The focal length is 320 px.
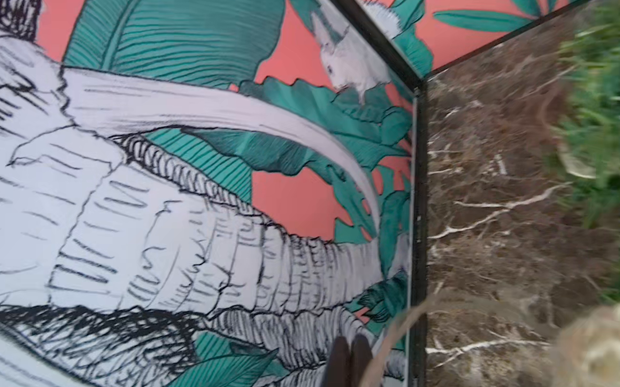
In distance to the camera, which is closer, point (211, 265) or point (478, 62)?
point (211, 265)

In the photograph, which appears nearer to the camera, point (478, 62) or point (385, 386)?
point (385, 386)

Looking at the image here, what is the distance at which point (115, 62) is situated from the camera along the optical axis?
0.320m

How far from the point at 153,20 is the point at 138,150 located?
137 mm

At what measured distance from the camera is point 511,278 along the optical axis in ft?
1.374

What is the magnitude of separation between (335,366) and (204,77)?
0.361 metres

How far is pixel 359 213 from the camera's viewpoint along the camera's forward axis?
0.526 meters

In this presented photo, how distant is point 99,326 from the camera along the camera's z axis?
0.283 meters

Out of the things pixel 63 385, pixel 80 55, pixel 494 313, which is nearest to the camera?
pixel 63 385

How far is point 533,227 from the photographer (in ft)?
1.376

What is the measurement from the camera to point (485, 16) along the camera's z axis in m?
0.567

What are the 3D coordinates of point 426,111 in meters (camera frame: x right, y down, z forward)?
(0.254, -0.167, 0.659)

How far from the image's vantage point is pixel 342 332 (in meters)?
0.455

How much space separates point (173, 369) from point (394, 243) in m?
0.386

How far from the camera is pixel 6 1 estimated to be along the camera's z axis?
0.902ft

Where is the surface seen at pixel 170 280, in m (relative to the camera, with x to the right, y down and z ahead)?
(-0.124, 0.073, 0.321)

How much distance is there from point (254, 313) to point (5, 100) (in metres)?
0.271
